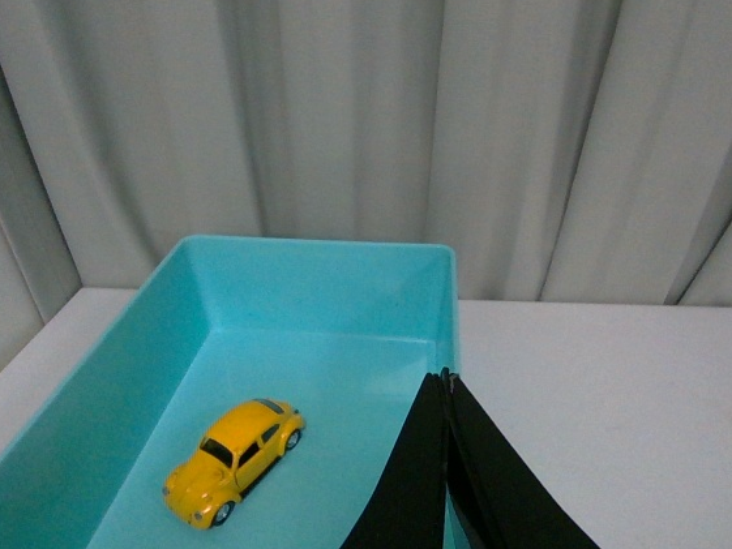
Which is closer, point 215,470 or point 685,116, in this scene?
point 215,470

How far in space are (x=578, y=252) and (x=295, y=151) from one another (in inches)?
11.12

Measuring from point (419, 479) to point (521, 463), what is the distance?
15 mm

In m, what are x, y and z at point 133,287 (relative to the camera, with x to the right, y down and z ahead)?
(-0.252, 0.014, 0.572)

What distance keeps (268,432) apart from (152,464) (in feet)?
0.32

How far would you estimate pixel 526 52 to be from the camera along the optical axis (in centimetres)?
39.3

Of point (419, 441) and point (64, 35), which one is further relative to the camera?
point (64, 35)

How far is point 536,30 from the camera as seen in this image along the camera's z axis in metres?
0.38

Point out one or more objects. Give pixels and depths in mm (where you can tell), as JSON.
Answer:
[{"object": "yellow beetle toy", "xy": [234, 462], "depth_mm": 338}, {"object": "turquoise bin", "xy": [320, 249]}]

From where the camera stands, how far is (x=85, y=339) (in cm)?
51.4

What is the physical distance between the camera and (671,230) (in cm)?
47.0

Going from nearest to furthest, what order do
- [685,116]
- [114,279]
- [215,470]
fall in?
[215,470]
[685,116]
[114,279]

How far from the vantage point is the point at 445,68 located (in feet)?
1.31

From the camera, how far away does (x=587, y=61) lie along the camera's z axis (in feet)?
1.33

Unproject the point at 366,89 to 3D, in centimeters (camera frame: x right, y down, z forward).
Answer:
(0.0, -15.0, 42.0)

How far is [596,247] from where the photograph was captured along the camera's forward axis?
48.8cm

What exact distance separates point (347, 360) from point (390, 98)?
23.2cm

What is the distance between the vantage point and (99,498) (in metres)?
0.35
